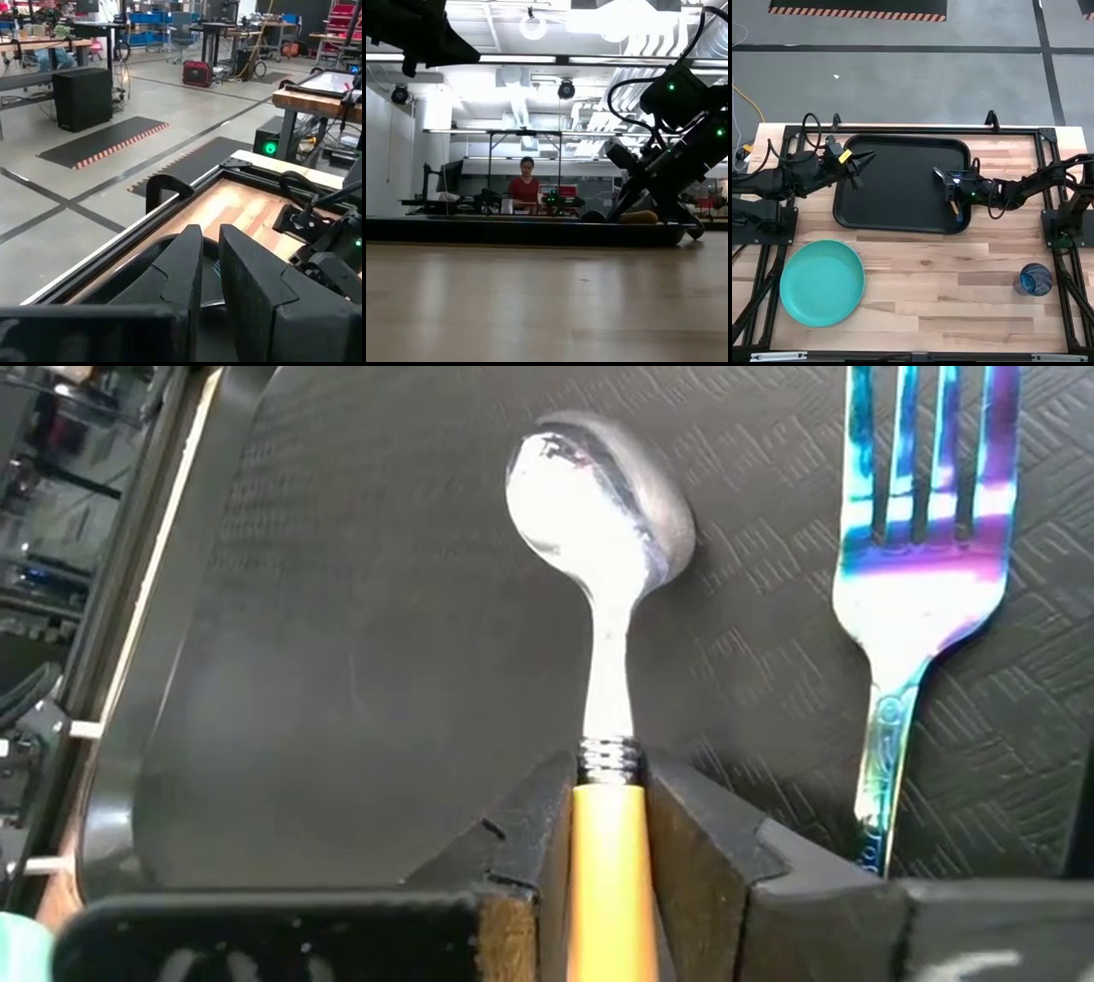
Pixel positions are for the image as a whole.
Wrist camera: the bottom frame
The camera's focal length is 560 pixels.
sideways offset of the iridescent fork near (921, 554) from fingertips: right: 0.05 m
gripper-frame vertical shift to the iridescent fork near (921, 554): up: 0.04 m
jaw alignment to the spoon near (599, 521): left: 0.00 m and up: 0.05 m
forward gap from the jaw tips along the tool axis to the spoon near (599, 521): 0.02 m
